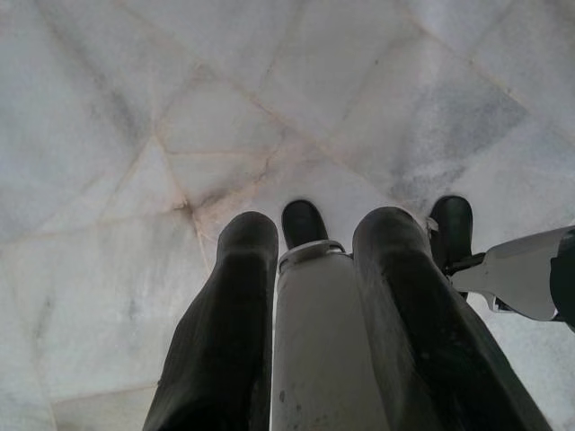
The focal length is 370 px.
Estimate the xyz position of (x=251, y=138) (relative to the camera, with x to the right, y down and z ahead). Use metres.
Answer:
(-0.064, -0.125, 0.597)

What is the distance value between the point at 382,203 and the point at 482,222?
0.17 meters

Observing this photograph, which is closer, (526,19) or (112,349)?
(526,19)

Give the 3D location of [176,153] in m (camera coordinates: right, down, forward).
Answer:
(-0.187, -0.102, 0.604)

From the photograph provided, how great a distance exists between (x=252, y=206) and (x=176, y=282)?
18.8 centimetres

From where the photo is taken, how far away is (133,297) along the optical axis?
642 mm

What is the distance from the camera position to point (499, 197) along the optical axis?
60.6 cm

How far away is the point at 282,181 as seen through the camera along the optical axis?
0.61m

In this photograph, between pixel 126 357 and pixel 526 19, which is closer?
pixel 526 19

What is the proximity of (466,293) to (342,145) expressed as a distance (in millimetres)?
285

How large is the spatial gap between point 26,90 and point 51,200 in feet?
0.60

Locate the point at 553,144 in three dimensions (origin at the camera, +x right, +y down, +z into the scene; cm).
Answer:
(42.5, -11.6, 59.3)

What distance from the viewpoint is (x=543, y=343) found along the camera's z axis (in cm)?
63.2

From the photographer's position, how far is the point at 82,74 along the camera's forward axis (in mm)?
592

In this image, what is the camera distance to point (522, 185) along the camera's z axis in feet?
1.98

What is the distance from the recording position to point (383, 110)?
23.17 inches

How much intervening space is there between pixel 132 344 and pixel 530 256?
62.3 centimetres

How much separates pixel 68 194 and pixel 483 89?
27.65 inches

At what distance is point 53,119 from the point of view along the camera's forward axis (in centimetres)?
60.4

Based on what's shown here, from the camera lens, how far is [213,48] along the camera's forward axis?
579 millimetres

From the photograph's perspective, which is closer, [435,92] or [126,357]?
[435,92]
